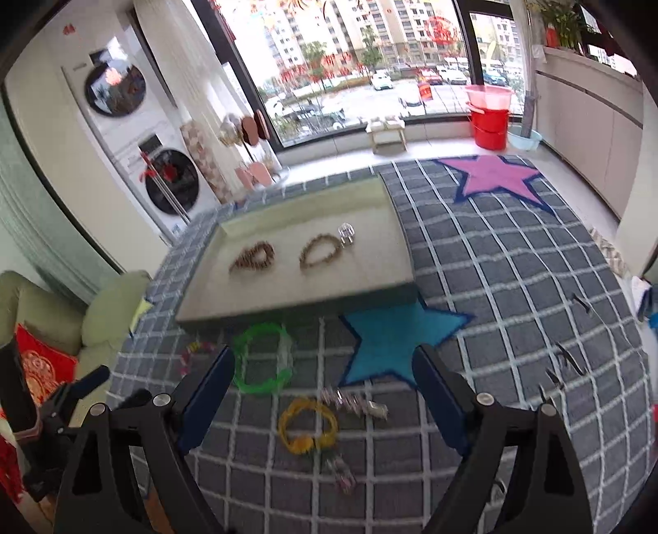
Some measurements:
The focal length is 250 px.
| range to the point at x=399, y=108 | 1.550 m |
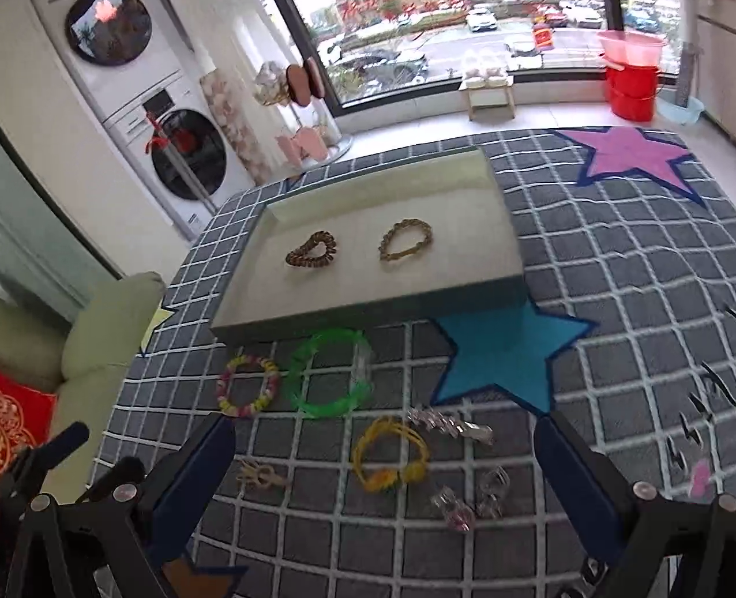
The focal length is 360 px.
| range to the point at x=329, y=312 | 0.282 m |
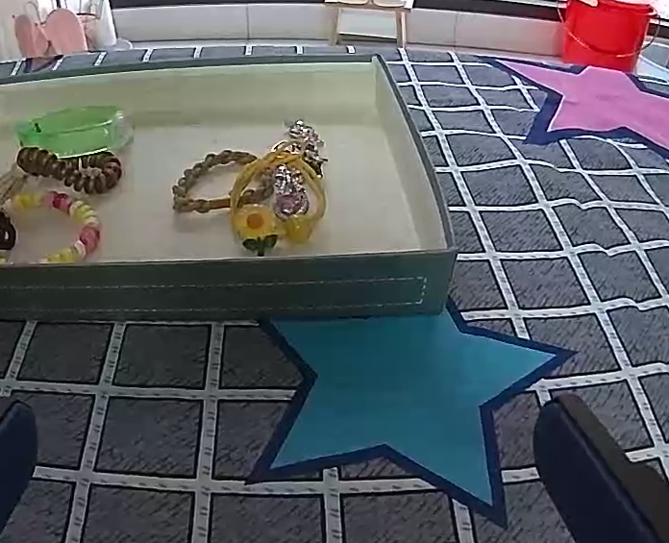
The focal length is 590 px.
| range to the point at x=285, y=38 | 1.960 m |
